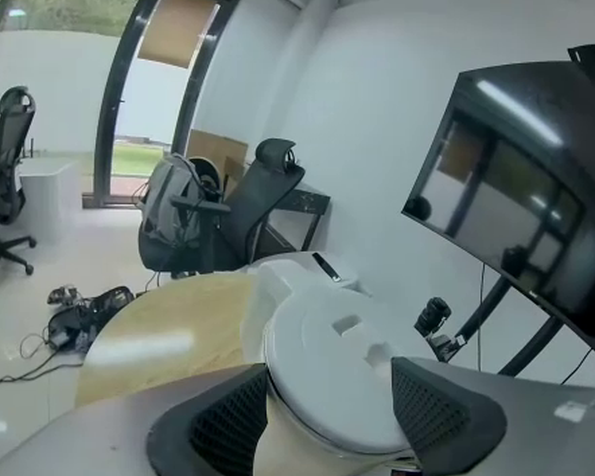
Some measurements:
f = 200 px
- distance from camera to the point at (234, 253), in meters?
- 1.114 m
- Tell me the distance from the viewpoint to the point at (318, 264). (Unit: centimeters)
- 120.3 cm
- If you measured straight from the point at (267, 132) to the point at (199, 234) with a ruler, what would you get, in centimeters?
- 157.2 cm
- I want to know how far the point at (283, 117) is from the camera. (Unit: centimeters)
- 193.7 cm
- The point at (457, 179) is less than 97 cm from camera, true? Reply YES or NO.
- YES
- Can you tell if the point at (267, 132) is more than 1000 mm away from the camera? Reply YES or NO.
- YES
